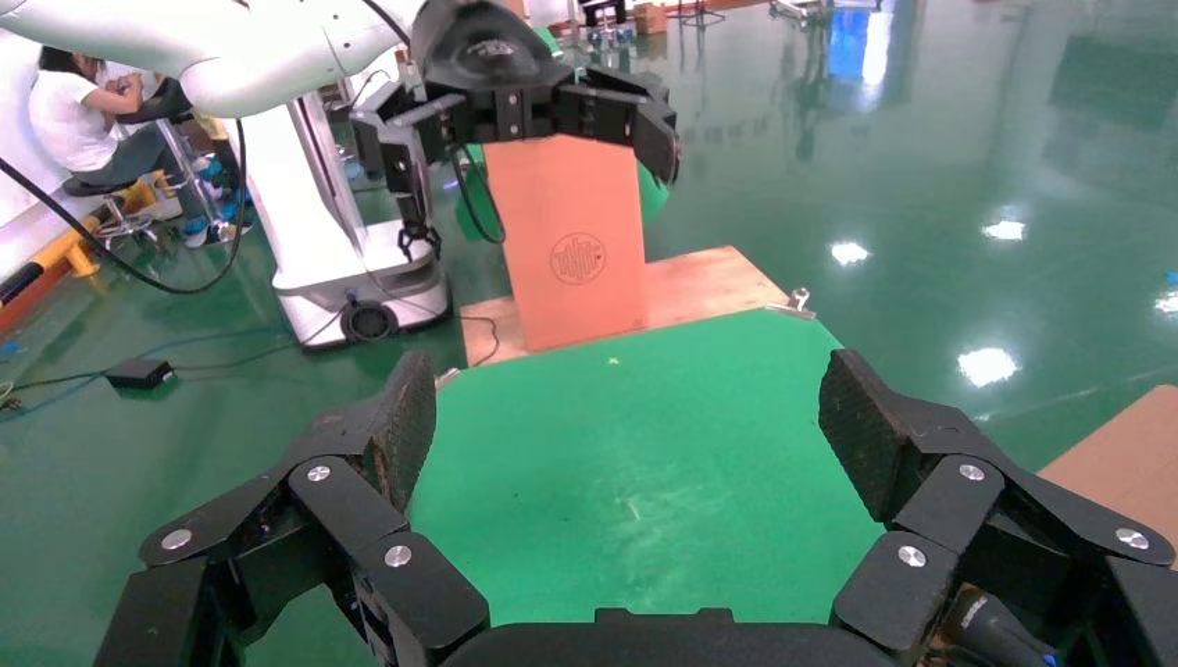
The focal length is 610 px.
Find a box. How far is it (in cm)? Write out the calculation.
Position in the image: (561, 179)
Opposite edges: (505, 248), (641, 228)
Apparent size = √((641 - 505)² + (248 - 228)²) = 137 px
Physical size ≈ 37.6 cm
Depth = focal length × physical size / apparent size = 610 × 37.6 / 137 = 167.4 cm
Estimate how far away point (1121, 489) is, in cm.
47.6
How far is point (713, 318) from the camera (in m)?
0.93
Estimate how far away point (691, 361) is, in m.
0.85
